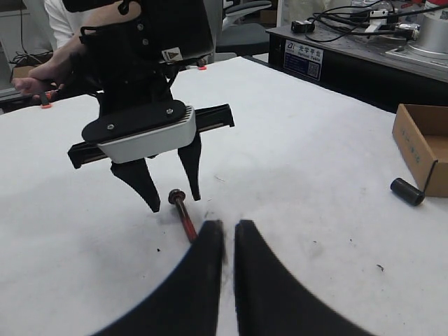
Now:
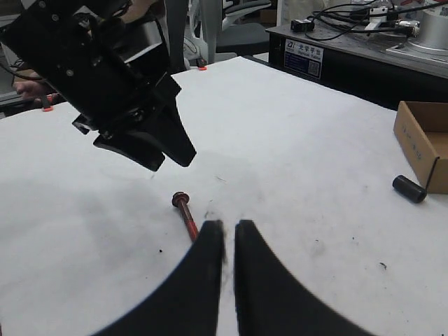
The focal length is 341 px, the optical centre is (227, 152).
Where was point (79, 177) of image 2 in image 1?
[77, 175]
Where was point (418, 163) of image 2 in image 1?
[417, 166]
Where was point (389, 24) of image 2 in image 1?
[389, 26]
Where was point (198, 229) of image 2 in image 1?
[196, 229]
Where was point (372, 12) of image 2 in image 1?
[372, 14]
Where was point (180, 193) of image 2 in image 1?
[176, 190]
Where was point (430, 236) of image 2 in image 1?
[427, 239]
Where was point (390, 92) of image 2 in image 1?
[389, 94]
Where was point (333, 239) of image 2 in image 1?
[331, 240]
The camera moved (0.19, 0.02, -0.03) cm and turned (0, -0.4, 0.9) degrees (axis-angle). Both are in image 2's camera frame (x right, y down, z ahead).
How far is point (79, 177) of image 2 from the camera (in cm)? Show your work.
Same point in image 1: (77, 175)
Lens distortion: small
With the camera's turn undone = (77, 175) rotated by (0, 0.4, -0.9) degrees = (80, 177)
Disparity in x = 80 − 79 = 1 px, too small to triangulate
Depth by eye ≈ 45.5 cm
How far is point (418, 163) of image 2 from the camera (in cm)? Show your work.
Same point in image 1: (417, 166)
Lens distortion: small
With the camera's turn undone = (417, 166) rotated by (0, 0.4, -0.9) degrees = (420, 163)
Disparity in x = 420 − 418 = 2 px, too small to triangulate
Depth by eye ≈ 42.0 cm
